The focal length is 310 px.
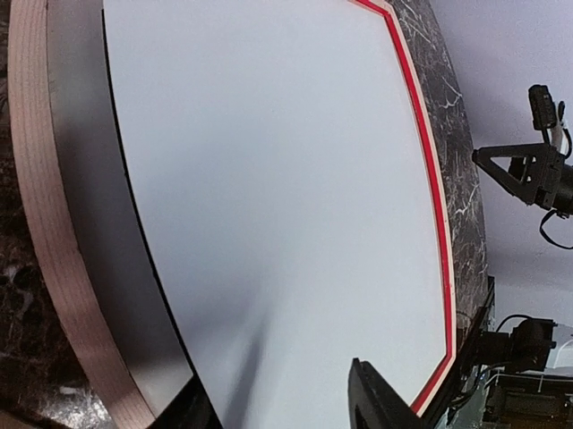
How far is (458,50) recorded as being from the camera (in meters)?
0.521

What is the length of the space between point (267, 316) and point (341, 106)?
0.151 metres

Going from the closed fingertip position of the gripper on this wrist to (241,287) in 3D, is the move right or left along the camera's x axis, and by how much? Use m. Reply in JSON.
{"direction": "left", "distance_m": 0.020}

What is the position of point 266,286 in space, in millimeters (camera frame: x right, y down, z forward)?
(-6, 36, 153)

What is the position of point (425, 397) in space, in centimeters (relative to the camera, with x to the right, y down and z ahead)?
(16.0, 19.9, 26.8)

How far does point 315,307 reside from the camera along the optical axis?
17.6 cm

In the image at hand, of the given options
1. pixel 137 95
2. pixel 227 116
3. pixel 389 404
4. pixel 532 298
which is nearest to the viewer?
pixel 389 404

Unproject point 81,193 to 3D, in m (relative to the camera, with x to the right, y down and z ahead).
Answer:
(-0.076, -0.009, 0.102)

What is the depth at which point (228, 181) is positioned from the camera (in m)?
0.144

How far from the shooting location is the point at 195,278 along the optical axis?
12.9cm

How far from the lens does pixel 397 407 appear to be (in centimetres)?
6.1

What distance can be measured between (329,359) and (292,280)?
6.5 centimetres

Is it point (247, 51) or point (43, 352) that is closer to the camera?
point (43, 352)

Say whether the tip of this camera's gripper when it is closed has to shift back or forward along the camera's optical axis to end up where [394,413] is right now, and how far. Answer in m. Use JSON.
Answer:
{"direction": "back", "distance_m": 0.034}

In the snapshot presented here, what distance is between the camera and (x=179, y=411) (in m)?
0.062

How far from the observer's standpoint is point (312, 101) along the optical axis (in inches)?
7.43

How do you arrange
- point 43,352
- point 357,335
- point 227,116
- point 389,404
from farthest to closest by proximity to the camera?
point 357,335, point 227,116, point 43,352, point 389,404

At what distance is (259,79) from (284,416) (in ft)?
0.631

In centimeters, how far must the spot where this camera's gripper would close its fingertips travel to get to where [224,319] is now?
5.2

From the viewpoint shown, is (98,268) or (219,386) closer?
(98,268)

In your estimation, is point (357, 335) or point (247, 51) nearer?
point (247, 51)

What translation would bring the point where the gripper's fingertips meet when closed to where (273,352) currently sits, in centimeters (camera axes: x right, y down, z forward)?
(-0.5, 1.9, 6.0)

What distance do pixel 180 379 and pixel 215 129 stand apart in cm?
11.9

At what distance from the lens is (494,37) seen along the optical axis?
455 millimetres

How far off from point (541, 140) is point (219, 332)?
26.33 inches

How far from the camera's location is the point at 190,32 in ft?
0.438

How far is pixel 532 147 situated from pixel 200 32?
318 millimetres
